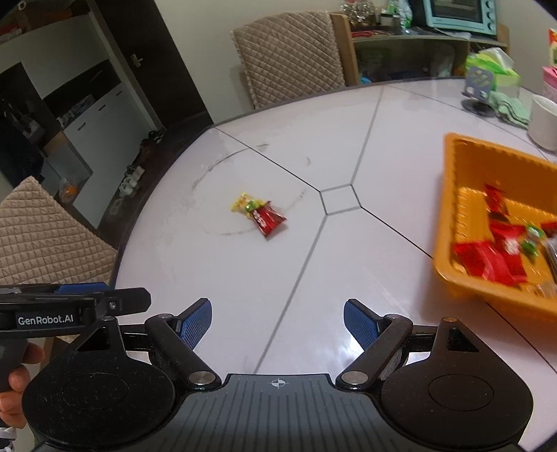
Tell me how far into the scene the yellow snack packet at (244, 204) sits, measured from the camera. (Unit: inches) 14.2
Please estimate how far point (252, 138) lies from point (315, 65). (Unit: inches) 30.1
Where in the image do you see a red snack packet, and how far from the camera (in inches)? (269, 219), 12.9 in
